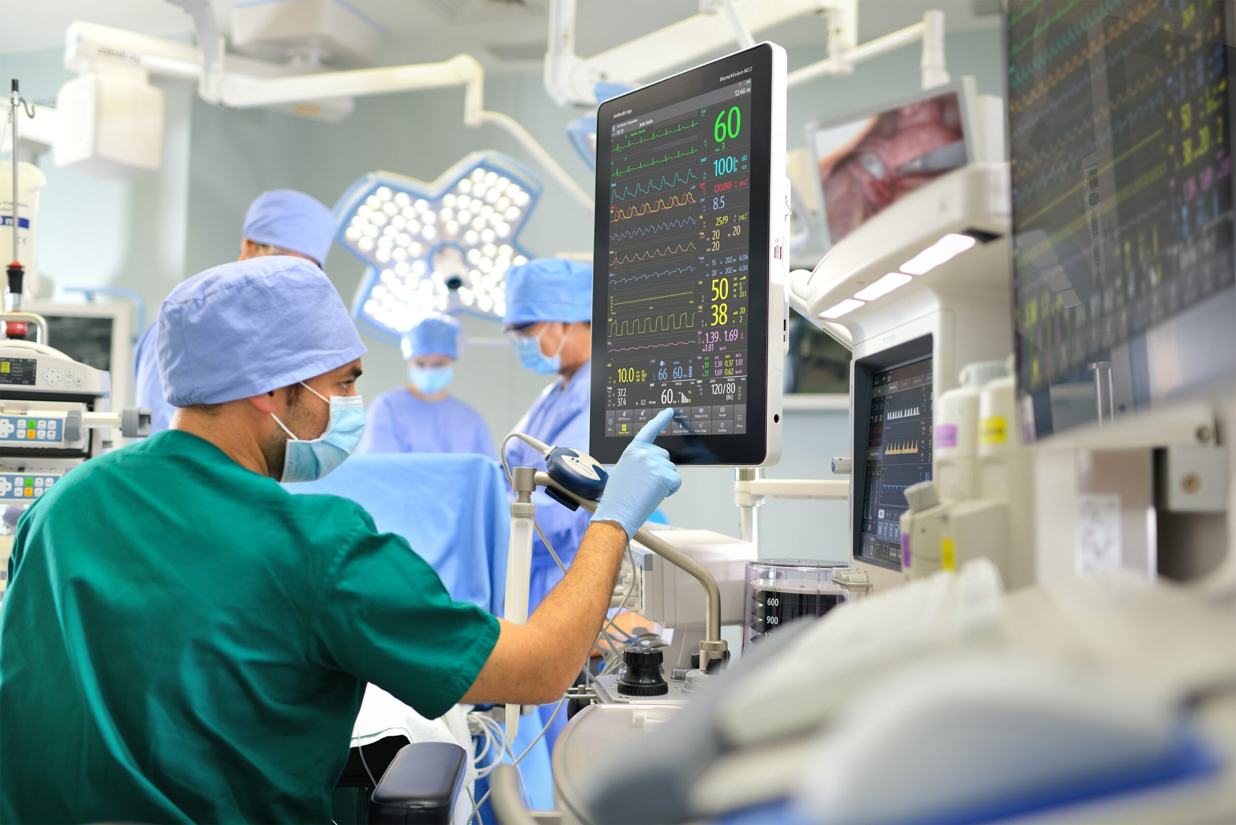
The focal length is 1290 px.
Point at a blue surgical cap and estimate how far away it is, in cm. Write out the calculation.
Position in the image: (252, 332)
Edge pixels: (158, 354), (346, 309)
Apparent size = √((346 − 158)² + (354 − 309)²) = 193 px
True size ≈ 24.3 cm
Distance = focal length × true size ÷ apparent size = 1290 × 24.3 ÷ 193 = 162.4 cm
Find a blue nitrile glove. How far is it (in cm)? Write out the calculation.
Position in the image: (639, 479)
Edge pixels: (619, 523), (671, 408)
Apparent size = √((671 − 619)² + (523 − 408)²) = 126 px
True size ≈ 15.9 cm
Distance = focal length × true size ÷ apparent size = 1290 × 15.9 ÷ 126 = 162.8 cm
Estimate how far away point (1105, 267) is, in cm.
114.8
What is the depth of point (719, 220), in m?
1.66
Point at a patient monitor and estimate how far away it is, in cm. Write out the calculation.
Position in the image: (694, 263)
Edge pixels: (682, 462), (705, 65)
Apparent size = √((705 − 682)² + (462 − 65)²) = 398 px
True size ≈ 52.4 cm
Distance = focal length × true size ÷ apparent size = 1290 × 52.4 ÷ 398 = 169.8 cm
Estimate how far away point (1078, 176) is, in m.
1.17
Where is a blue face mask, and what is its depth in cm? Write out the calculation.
Position in the image: (325, 443)
Edge pixels: (286, 481), (361, 398)
Apparent size = √((361 − 286)² + (481 − 398)²) = 112 px
True size ≈ 14.9 cm
Distance = focal length × true size ÷ apparent size = 1290 × 14.9 ÷ 112 = 171.6 cm
